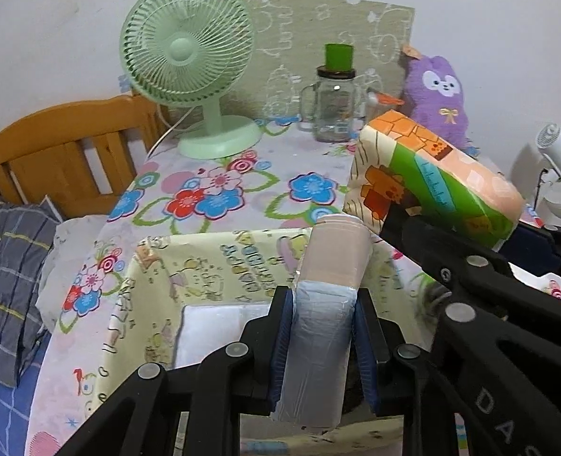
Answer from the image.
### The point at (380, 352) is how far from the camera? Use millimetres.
~71 millimetres

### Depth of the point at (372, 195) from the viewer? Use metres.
~0.124 metres

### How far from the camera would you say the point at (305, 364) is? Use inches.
~4.0 inches

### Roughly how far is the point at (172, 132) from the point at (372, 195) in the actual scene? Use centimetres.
~60.0 centimetres

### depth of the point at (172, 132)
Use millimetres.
~608 millimetres

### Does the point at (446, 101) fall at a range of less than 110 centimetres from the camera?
Yes

